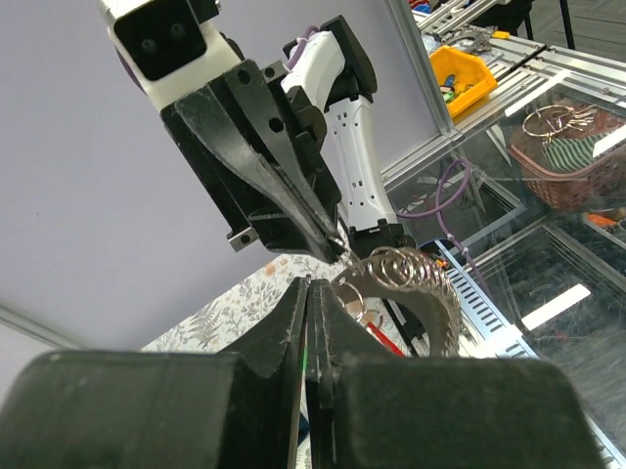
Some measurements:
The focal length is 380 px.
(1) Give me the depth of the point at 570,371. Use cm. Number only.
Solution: 44.1
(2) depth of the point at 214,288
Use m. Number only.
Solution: 0.953
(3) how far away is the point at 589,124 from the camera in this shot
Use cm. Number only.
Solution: 64.4
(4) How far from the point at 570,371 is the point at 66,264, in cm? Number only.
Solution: 92.3
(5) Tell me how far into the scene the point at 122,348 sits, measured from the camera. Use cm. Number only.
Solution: 97.6
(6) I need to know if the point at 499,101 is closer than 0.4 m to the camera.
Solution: no
